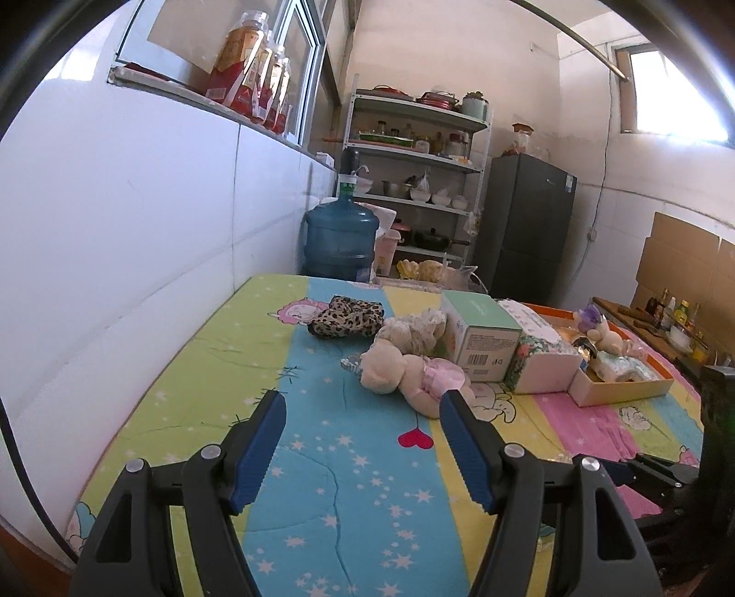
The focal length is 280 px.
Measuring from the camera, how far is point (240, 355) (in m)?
0.267

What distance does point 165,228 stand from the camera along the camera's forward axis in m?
0.208

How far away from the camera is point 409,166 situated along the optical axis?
195.9cm

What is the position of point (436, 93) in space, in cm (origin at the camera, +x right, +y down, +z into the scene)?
(50.6, -161.3, 147.2)

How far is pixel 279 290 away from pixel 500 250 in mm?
1784

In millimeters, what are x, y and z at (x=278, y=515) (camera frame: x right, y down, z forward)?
(-50, 114, 131)

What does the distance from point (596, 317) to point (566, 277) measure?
80.37 inches

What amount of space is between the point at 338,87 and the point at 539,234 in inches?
69.77

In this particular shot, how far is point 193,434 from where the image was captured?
0.169m

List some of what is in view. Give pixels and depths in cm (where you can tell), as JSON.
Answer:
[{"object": "pink dress", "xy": [444, 376], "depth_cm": 22.5}, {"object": "dark fridge", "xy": [524, 225], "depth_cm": 166.6}, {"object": "blue water jug", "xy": [342, 241]}, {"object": "leopard-print pouch", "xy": [347, 317], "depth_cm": 31.6}]

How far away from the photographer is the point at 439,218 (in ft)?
6.949

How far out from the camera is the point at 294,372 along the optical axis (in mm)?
257

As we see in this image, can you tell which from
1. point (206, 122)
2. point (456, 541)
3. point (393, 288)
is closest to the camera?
point (456, 541)

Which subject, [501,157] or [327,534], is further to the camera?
[501,157]

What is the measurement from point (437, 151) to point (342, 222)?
154.0 centimetres

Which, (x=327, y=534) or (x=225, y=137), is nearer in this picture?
(x=327, y=534)

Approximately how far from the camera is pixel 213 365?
24.5 centimetres

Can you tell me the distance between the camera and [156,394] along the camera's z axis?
0.192 meters
